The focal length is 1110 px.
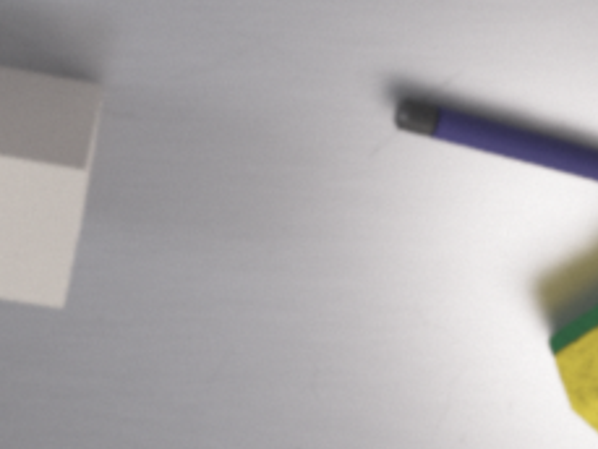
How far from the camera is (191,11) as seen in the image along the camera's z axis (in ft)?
0.764

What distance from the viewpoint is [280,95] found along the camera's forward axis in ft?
0.807

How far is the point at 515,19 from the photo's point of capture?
0.238 m

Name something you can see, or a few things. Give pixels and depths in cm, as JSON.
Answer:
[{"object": "pen", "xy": [554, 155], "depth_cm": 25.0}]

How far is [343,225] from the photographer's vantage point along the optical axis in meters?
0.268
